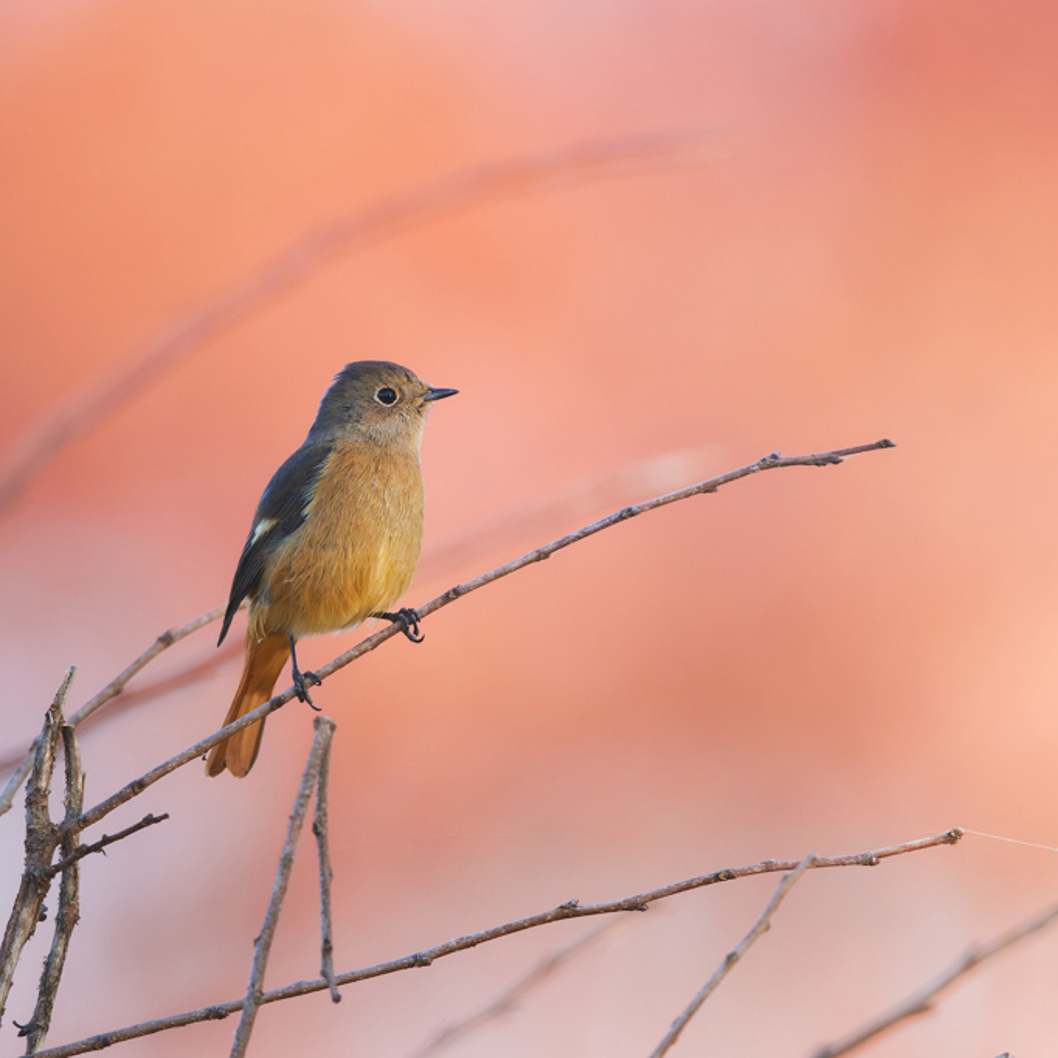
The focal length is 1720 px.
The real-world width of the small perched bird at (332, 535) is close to 0.052 meters.
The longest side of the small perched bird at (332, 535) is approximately 0.136 meters.
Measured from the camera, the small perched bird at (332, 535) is 0.511 meters away.
